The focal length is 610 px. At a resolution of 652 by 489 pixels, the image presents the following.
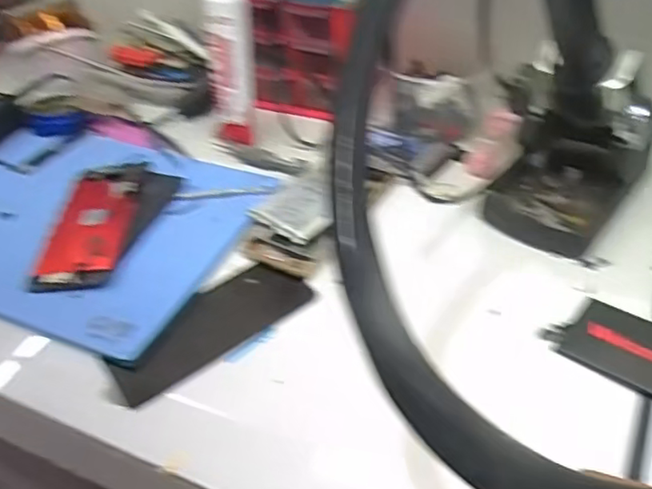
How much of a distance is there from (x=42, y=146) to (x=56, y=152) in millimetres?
16

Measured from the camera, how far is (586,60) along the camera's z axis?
16.42 inches

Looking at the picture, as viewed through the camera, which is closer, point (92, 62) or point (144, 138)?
point (144, 138)

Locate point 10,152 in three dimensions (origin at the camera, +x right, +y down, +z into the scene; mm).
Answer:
(-321, -92, 663)

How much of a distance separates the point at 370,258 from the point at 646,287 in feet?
1.04

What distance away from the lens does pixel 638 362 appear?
392 mm

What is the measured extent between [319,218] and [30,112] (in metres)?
0.38

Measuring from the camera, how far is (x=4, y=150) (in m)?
0.67

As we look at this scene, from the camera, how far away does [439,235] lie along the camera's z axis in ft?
1.65

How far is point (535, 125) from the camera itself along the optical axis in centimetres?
49.8

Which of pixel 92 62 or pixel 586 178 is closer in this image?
pixel 586 178

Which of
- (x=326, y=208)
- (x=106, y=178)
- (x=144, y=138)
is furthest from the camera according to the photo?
(x=144, y=138)

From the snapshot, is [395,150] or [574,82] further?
[395,150]

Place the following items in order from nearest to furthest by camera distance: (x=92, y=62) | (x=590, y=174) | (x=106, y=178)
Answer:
(x=590, y=174) → (x=106, y=178) → (x=92, y=62)

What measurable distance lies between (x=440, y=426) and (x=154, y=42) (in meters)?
0.73

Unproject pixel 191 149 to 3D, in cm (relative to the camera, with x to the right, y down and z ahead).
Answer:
(-13.3, -9.4, 63.4)

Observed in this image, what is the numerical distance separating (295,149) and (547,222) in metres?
0.26

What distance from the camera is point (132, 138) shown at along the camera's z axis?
66.8 cm

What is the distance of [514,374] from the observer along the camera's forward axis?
0.40 m

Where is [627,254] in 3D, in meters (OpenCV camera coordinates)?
(0.237, 0.008, 0.465)

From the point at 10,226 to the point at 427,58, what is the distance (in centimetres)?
42.7

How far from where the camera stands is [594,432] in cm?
36.2

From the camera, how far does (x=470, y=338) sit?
1.398ft
